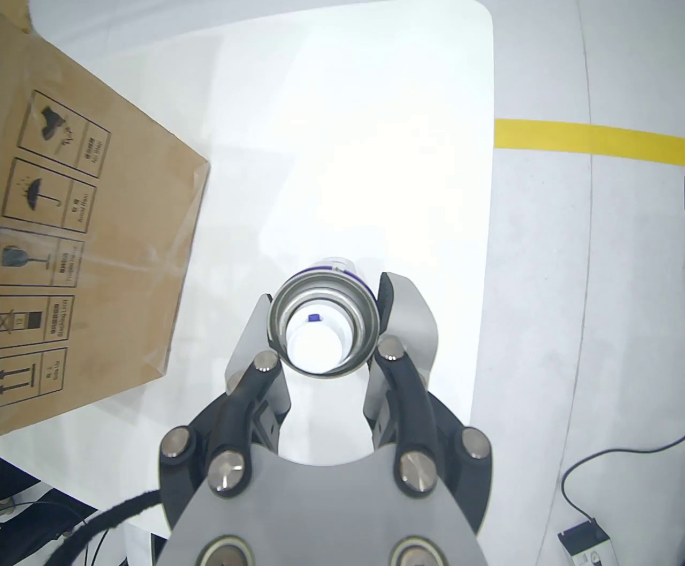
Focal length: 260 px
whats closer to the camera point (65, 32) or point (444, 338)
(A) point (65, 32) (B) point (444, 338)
(B) point (444, 338)
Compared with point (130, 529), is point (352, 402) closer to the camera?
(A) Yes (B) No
(A) Yes
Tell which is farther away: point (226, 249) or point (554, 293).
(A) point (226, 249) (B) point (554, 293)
(B) point (554, 293)
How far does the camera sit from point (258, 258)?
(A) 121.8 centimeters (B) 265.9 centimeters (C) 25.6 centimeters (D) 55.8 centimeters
(C) 25.6 centimeters
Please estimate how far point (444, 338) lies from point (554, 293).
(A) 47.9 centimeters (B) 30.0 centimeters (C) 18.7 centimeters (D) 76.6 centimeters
(D) 76.6 centimeters
